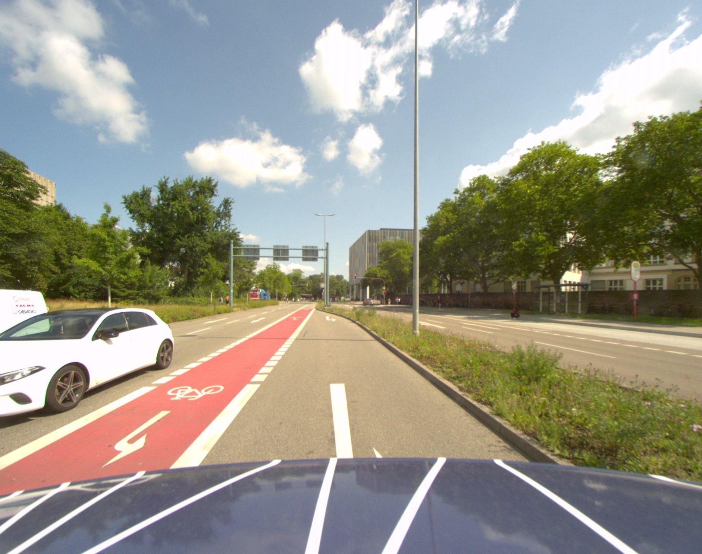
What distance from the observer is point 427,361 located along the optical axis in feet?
24.1

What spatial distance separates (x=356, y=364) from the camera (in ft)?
25.9

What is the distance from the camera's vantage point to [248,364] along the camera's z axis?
8.02 meters

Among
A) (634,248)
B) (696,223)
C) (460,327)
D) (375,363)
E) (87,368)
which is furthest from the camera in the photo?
(634,248)

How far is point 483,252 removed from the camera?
37412 mm

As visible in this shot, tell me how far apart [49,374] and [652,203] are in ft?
115

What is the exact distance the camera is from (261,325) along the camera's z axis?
63.8ft

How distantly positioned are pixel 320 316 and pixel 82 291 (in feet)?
85.5

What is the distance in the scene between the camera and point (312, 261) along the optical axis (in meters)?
36.7

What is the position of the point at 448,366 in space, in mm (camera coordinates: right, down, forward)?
(2034, 1898, 6752)

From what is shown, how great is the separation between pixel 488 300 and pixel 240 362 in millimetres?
42163

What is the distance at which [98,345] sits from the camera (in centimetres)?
496

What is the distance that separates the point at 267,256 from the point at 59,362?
3205 cm

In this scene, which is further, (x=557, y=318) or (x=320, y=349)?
(x=557, y=318)

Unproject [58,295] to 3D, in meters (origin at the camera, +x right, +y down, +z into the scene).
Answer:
(-28.57, 1.82, 29.70)

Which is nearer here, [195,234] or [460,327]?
[460,327]

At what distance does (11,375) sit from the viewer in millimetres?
3743

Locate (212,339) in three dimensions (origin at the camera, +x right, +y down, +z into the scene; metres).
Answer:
(-5.77, 2.62, 12.85)

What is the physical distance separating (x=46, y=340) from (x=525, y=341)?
14.3 m

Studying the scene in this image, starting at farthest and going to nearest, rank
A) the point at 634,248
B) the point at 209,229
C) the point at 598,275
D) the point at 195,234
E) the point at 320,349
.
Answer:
the point at 598,275 > the point at 209,229 > the point at 195,234 > the point at 634,248 > the point at 320,349

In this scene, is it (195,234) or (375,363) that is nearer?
(375,363)

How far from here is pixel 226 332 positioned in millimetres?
15408

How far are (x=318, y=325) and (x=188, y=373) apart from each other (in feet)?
38.3
